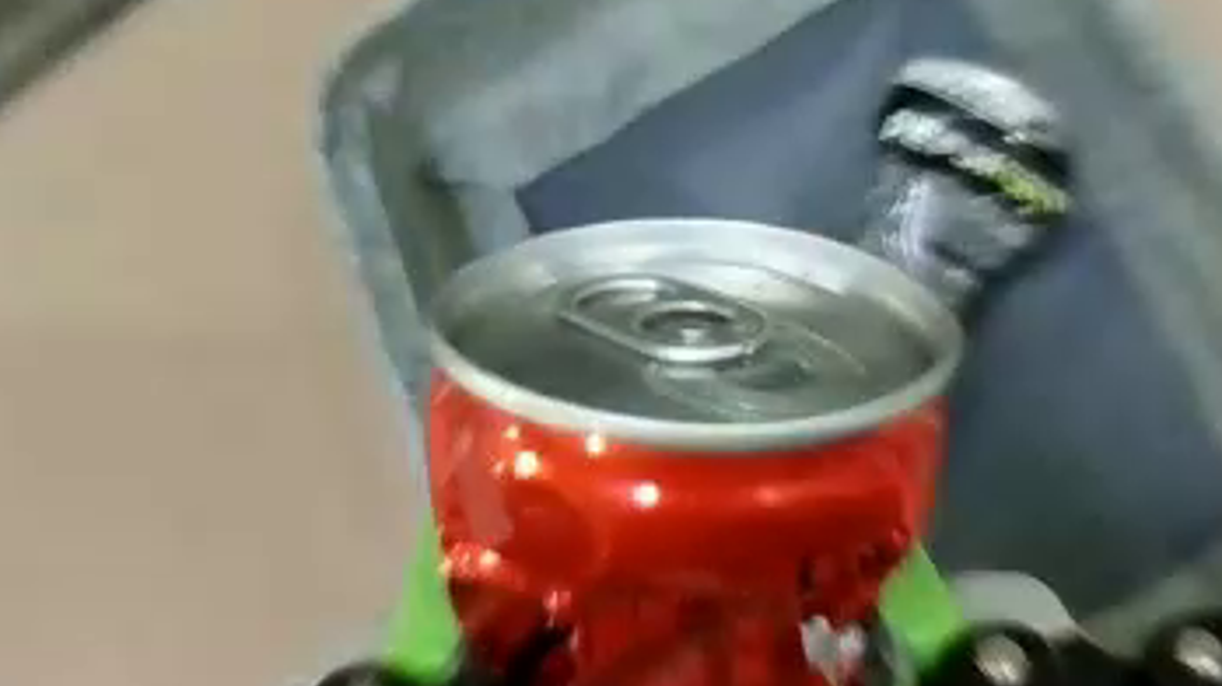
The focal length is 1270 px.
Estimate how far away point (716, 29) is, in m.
0.398
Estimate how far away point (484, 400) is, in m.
0.120
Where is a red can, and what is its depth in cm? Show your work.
Position in the image: (603, 530)
Endpoints: (453, 591), (877, 591)
Size in pixels = 877 - 453 = 424 px
True size: about 4.1 cm
Depth = focal length * true size / size in pixels = 1270 * 4.1 / 424 = 12.3 cm
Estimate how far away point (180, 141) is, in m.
0.483
